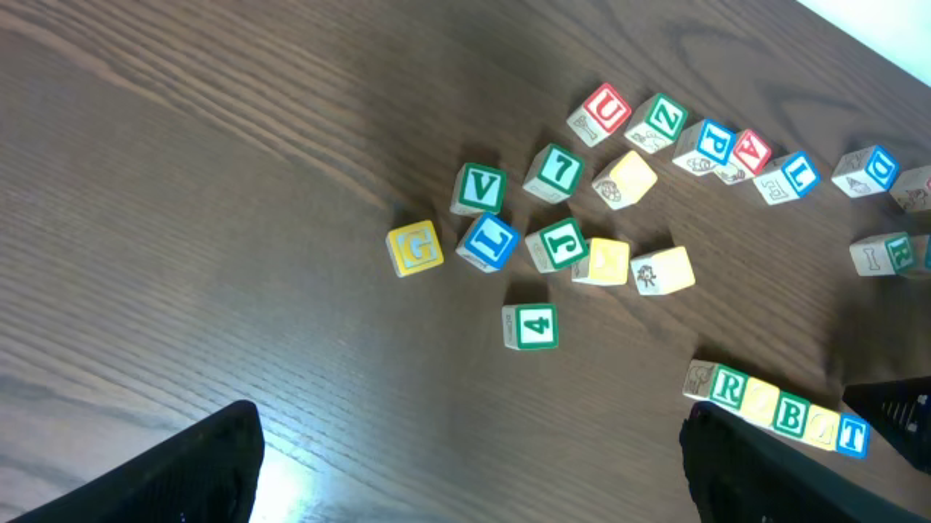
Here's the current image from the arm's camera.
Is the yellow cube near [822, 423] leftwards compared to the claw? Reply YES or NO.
NO.
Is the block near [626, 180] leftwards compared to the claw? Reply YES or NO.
NO.
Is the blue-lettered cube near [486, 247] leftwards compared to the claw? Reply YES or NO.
NO.
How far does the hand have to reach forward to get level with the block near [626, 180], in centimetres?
26.9 centimetres in the pointing direction.
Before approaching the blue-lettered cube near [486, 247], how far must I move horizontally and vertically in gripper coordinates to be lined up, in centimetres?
Shift 1.2 centimetres right and 6.0 centimetres down.
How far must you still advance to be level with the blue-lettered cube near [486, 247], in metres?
0.221 metres forward.
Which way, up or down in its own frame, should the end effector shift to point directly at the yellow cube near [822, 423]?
Go down.
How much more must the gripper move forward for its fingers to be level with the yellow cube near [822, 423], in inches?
About 8.1 inches, forward only.
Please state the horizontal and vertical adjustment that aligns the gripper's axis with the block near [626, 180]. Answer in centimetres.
Move the gripper 11.6 centimetres right and 2.7 centimetres down.
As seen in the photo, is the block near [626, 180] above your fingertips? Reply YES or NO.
YES.
